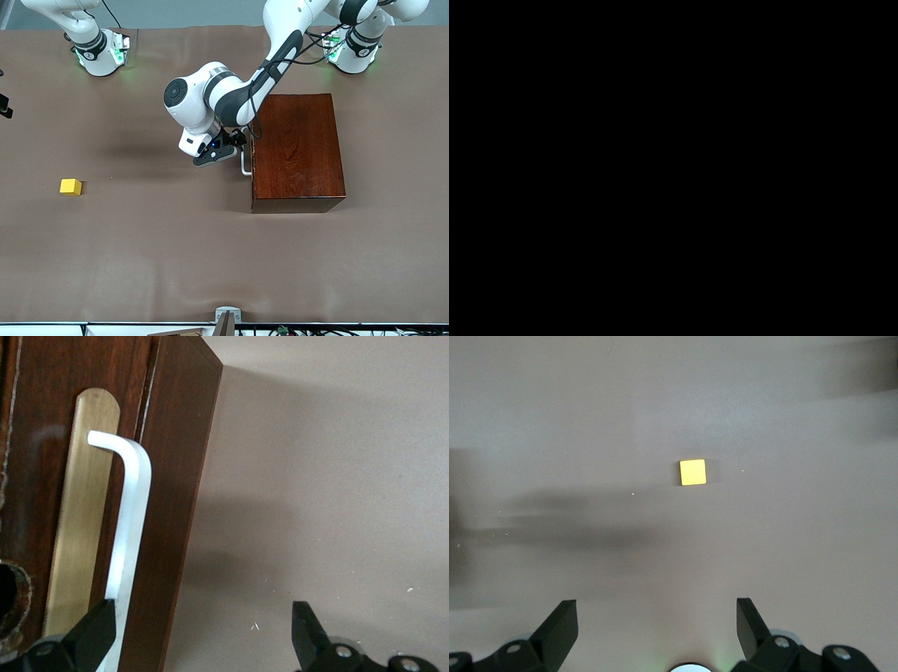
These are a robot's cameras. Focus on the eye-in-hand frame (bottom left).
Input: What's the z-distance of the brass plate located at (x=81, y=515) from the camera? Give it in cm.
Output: About 15.0 cm
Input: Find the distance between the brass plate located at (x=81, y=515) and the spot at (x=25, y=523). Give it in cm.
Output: About 2.8 cm
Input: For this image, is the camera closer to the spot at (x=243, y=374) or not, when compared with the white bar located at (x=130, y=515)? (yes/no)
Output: No
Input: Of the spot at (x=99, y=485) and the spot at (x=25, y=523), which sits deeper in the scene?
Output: The spot at (x=99, y=485)
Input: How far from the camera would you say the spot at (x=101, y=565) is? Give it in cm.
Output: About 17.2 cm
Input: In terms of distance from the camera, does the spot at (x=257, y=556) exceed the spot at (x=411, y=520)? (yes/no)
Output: Yes
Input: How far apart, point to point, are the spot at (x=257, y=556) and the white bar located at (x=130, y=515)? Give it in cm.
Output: About 16.3 cm
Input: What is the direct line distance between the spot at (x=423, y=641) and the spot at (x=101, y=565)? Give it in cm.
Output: About 25.0 cm
